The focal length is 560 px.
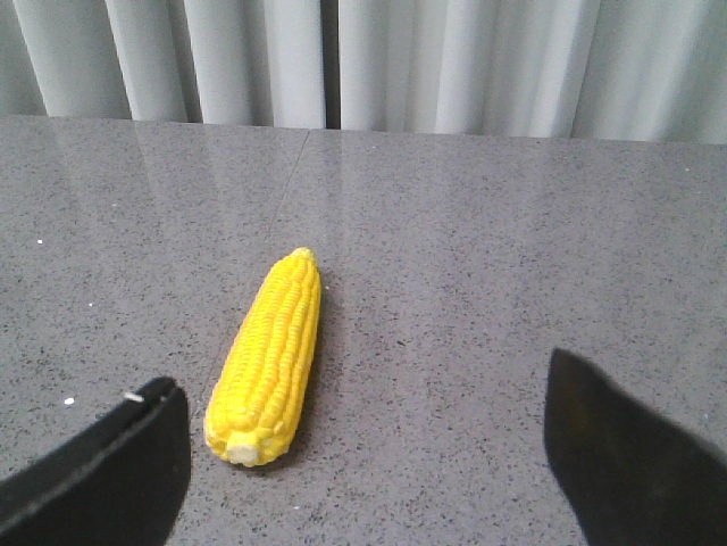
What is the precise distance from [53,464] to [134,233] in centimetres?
44.8

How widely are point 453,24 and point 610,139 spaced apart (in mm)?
246

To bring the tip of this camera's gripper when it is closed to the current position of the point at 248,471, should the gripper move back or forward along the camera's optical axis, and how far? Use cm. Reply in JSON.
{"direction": "forward", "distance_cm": 19.3}

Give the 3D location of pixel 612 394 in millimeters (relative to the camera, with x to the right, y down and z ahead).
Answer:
(44, 23, 98)

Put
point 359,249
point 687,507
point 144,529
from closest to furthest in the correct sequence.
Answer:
1. point 687,507
2. point 144,529
3. point 359,249

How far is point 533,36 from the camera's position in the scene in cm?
62.7

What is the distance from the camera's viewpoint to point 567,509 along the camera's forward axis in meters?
0.29

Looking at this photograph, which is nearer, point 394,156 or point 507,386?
point 507,386

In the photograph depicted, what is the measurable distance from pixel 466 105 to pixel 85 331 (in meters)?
0.48

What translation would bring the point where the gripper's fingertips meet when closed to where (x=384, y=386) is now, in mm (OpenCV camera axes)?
(13, 49, 242)

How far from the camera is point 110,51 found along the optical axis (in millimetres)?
677

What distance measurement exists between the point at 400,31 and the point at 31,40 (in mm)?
427

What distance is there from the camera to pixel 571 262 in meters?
0.47

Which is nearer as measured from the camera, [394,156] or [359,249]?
[359,249]

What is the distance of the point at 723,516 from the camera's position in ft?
0.21

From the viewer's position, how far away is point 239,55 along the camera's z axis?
26.30 inches

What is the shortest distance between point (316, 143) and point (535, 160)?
0.815 feet

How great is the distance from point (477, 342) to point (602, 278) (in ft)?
0.44

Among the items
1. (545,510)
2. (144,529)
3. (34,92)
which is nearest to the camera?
(144,529)

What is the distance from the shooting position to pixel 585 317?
0.41m

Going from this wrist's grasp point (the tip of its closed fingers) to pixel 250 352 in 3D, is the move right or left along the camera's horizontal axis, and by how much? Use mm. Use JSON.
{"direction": "left", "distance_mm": 65}

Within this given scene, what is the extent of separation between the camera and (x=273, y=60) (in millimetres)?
666

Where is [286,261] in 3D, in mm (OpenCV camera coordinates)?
(-52, 1, 402)

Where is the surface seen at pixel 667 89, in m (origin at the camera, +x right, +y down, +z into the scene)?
(0.345, -0.191, 0.633)

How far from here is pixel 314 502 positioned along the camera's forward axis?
0.29 metres

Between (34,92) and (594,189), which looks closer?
(594,189)

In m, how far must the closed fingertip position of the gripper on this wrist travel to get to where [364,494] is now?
0.20
